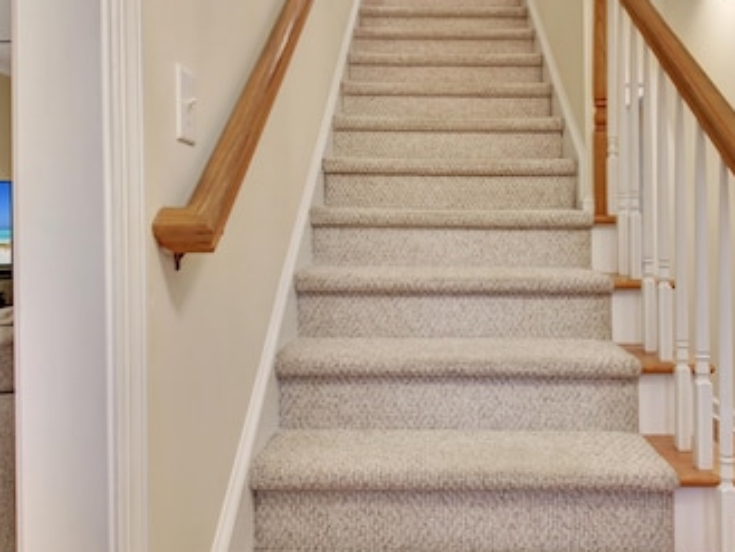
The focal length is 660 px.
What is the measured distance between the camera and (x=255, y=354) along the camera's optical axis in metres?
1.52

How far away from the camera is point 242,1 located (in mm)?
1396

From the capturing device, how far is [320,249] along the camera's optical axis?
6.95ft

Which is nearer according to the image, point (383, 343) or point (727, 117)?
point (727, 117)

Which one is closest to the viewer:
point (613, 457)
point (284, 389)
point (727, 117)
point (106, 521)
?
point (106, 521)

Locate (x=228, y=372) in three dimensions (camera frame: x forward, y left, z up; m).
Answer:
(1.33, 0.26, -0.18)

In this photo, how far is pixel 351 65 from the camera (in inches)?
114

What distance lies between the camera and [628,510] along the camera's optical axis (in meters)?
1.36

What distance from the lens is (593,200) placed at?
2112 millimetres

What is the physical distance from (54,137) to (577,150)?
1.81m

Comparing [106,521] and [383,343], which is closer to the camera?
[106,521]

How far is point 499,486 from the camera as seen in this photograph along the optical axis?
1.37m

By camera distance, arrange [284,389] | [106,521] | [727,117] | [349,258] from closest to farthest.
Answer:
[106,521]
[727,117]
[284,389]
[349,258]

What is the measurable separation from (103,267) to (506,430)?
3.43 feet

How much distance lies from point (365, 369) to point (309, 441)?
0.21m

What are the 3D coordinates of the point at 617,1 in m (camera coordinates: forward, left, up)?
(1.82, -0.73, 0.80)

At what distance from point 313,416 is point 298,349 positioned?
0.55ft

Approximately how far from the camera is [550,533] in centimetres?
138

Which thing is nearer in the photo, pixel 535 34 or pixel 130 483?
pixel 130 483

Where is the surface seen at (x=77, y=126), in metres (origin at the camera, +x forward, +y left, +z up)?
(0.90, 0.38, 0.20)

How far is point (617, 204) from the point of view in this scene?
6.46 feet

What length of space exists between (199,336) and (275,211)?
601 mm

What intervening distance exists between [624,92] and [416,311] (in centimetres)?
90
